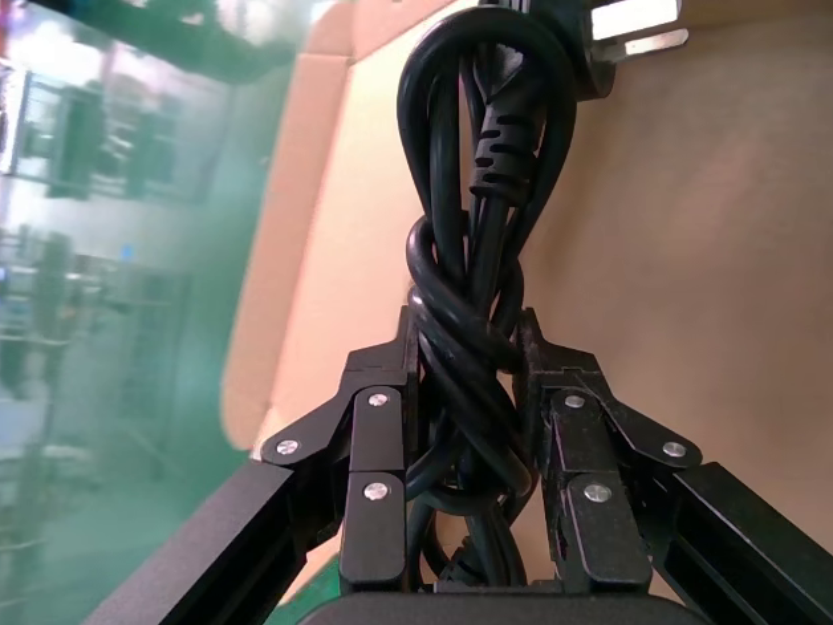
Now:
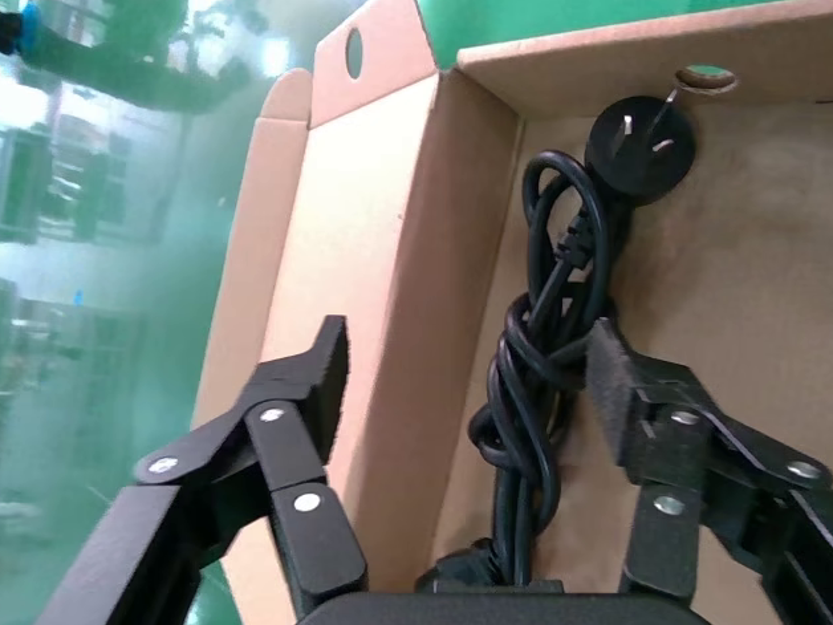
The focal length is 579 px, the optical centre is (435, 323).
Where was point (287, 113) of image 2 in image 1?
[330, 47]
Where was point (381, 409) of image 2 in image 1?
hidden
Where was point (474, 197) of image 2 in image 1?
hidden
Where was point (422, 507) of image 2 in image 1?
hidden
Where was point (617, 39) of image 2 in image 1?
out of view
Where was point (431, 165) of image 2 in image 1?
hidden
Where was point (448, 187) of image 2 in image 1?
hidden
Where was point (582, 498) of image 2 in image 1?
hidden
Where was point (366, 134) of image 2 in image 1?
hidden
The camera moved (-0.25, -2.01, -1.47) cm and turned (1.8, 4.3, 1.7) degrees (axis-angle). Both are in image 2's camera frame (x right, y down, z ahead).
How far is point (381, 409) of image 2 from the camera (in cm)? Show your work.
Match in image 1: hidden, so can't triangulate
Depth by eye ≈ 26.1 cm
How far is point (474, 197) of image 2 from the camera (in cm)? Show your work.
Match in image 1: hidden, so can't triangulate
Depth by eye ≈ 27.4 cm
